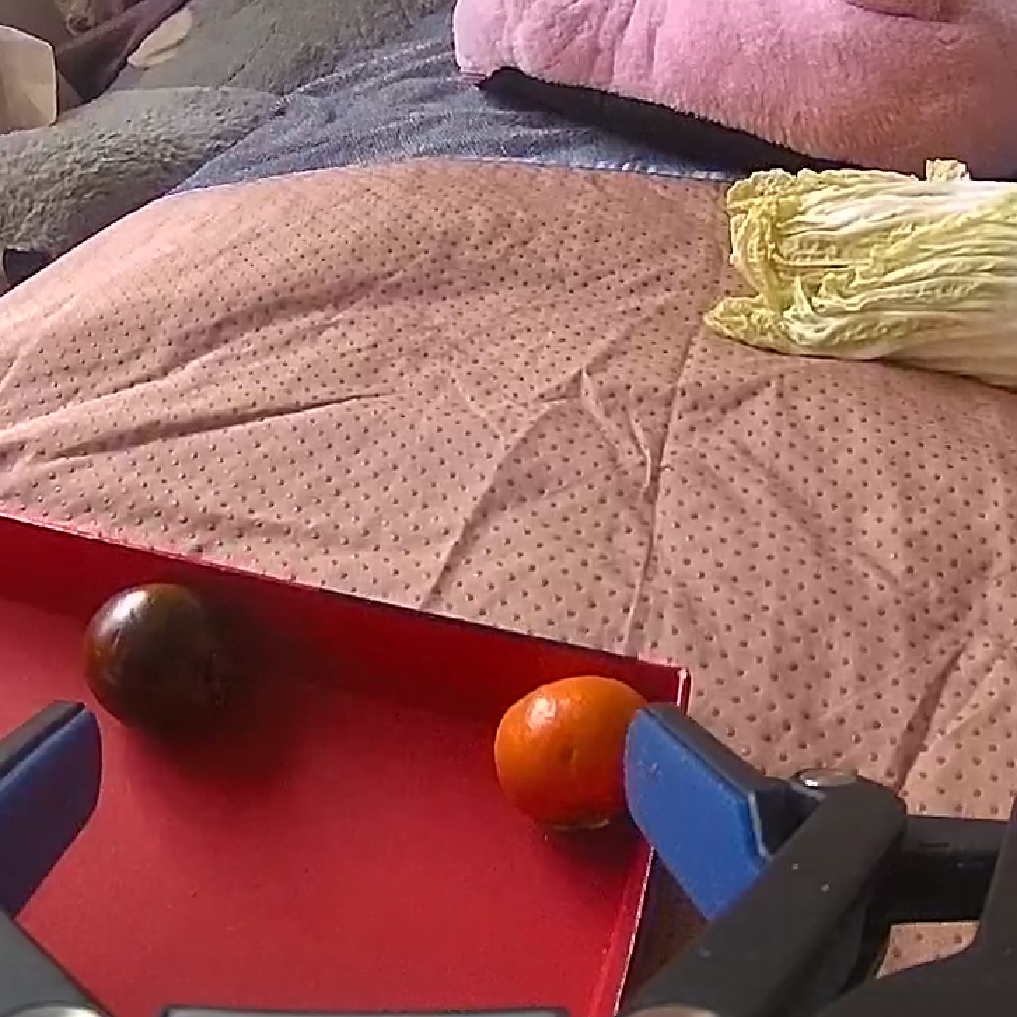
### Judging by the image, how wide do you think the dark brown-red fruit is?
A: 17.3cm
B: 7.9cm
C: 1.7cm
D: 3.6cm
D

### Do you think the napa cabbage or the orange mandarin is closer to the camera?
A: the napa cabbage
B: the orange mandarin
B

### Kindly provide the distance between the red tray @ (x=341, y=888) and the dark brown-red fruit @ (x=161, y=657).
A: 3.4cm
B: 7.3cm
B

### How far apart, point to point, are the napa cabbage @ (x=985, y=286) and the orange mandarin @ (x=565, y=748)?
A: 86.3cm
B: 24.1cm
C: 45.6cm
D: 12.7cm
B

